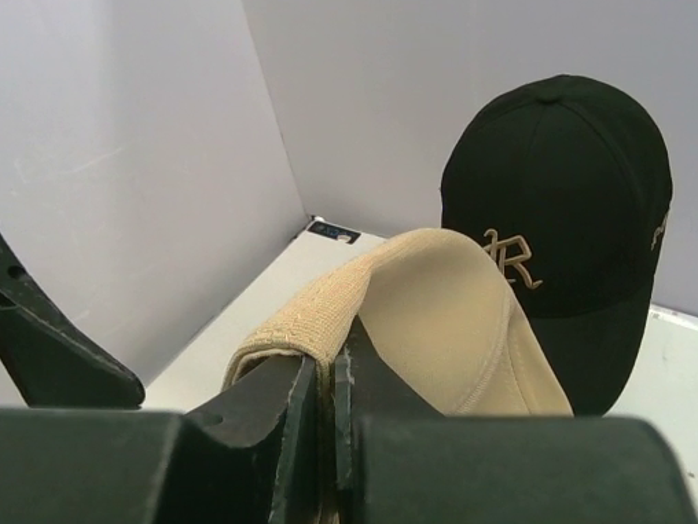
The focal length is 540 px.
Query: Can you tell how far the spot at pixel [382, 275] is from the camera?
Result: 15.1 centimetres.
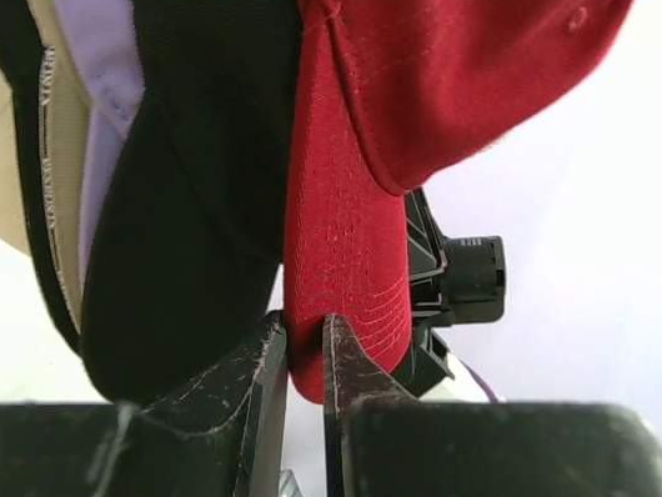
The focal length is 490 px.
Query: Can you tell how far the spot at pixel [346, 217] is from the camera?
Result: 13.9 centimetres.
